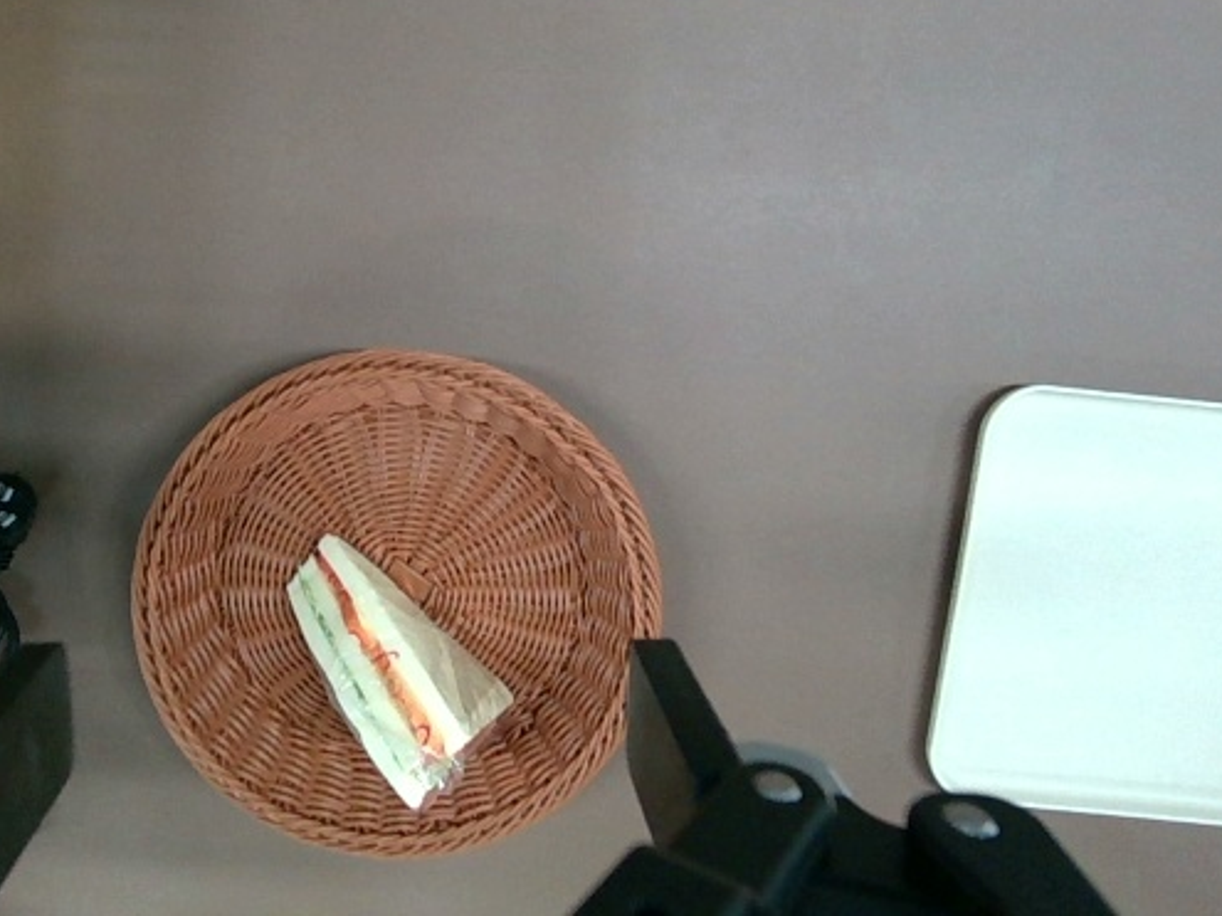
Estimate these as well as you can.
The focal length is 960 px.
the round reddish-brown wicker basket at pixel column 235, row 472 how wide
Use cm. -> 29
